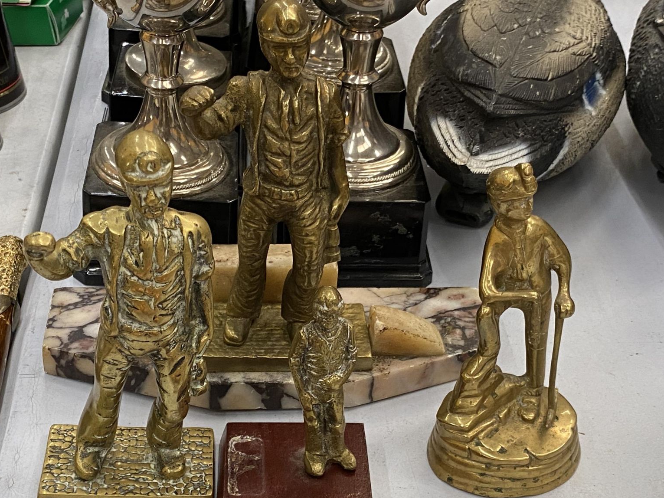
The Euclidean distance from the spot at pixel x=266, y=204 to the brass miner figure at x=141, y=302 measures 14.8 cm.
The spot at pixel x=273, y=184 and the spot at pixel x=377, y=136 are 23.2 cm apart.
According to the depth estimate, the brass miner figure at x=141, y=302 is 90.0 cm from the camera.
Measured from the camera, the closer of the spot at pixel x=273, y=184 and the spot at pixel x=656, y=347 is the spot at pixel x=273, y=184.
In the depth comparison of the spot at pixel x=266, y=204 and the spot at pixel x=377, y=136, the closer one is the spot at pixel x=266, y=204.
